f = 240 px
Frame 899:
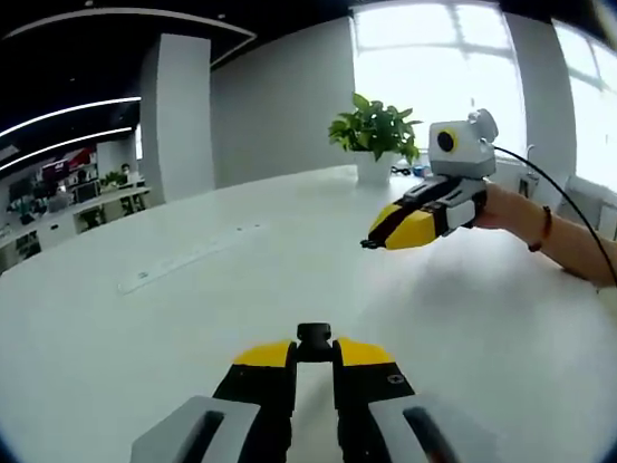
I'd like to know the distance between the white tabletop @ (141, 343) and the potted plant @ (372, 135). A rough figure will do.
roughly 0.87 m
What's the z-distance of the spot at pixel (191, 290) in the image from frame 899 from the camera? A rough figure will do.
That's 0.24 m.
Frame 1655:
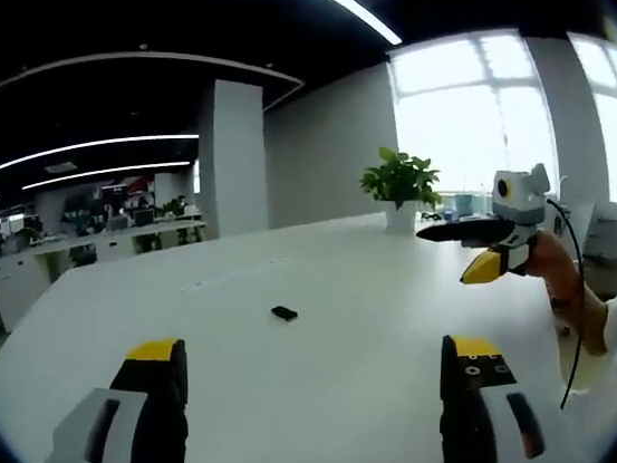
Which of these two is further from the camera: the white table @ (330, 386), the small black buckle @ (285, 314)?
That's the small black buckle.
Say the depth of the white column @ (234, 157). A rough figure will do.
Approximately 2.76 m.
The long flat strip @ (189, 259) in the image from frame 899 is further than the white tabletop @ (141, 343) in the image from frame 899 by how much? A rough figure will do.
The long flat strip @ (189, 259) in the image from frame 899 sits 0.16 m further back.
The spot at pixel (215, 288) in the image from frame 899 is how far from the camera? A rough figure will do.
0.24 m.
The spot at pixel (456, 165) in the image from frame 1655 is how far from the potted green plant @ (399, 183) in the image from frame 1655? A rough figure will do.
Best guess: 1.51 m.
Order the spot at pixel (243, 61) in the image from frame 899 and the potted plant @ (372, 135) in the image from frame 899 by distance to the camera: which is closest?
The potted plant @ (372, 135) in the image from frame 899, I think.
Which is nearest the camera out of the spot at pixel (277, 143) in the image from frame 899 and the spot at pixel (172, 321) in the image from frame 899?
The spot at pixel (172, 321) in the image from frame 899, I think.
